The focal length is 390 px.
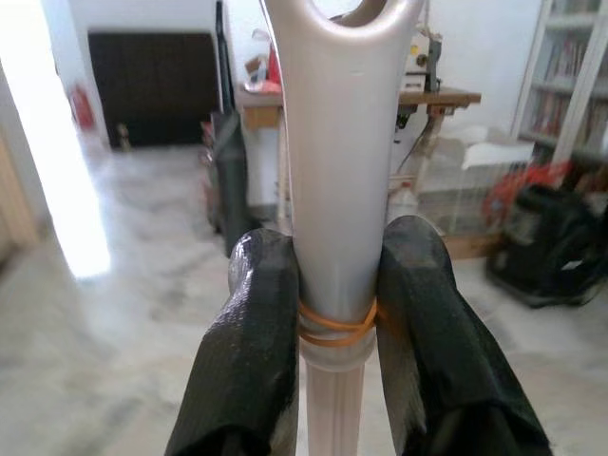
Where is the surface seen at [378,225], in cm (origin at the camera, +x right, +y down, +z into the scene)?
(1.5, 0.0, 8.2)

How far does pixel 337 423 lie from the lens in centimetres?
12.4

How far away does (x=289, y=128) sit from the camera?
73 mm

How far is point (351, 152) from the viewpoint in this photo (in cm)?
7.0

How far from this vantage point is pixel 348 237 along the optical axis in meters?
0.079

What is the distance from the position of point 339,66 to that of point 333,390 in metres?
0.089

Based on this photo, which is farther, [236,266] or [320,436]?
[320,436]

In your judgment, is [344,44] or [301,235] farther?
[301,235]

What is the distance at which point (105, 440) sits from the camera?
949mm

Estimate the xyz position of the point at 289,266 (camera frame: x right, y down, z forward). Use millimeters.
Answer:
(-4, 8, 84)

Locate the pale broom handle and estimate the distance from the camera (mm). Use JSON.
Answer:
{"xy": [339, 142], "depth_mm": 69}

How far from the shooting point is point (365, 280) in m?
0.087

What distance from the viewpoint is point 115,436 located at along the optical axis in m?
0.958

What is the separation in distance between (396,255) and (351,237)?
0.56 inches

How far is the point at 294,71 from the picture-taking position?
0.216ft
